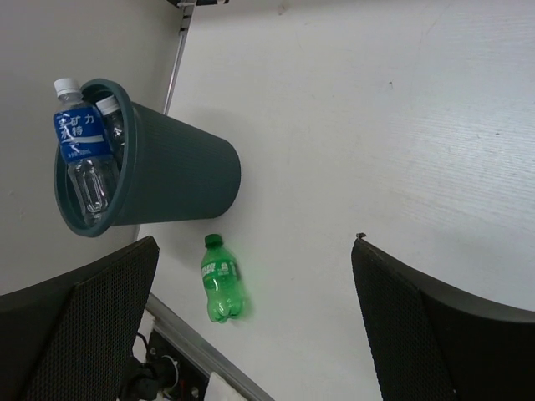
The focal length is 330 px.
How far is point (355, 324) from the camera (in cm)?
46.8
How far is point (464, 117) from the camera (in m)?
0.40
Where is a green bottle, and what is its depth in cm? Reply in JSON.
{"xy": [221, 288], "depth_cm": 57.6}
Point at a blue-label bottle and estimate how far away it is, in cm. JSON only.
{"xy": [79, 138], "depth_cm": 46.3}
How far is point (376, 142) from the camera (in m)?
0.47
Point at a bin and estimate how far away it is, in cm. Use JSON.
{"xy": [176, 167], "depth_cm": 47.9}
